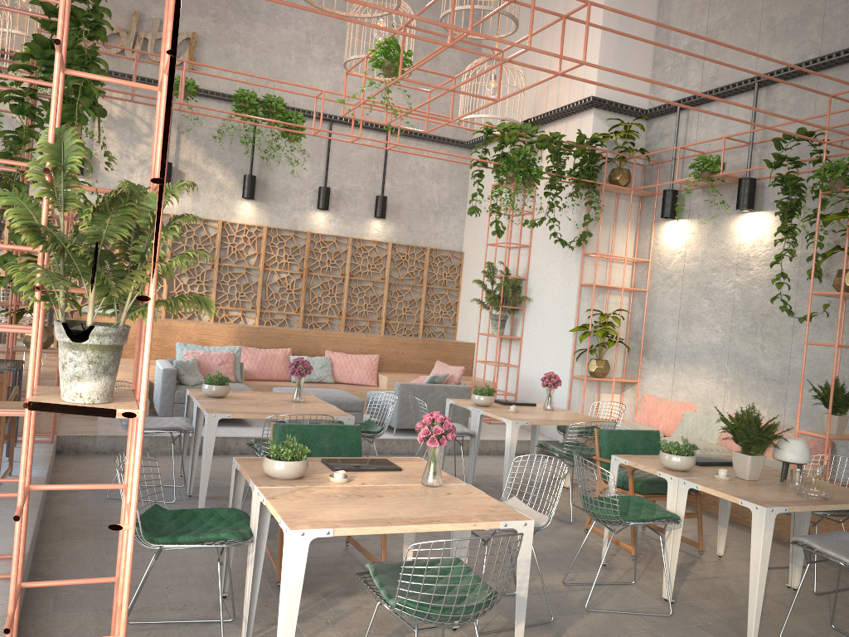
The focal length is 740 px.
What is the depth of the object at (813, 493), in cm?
463.1
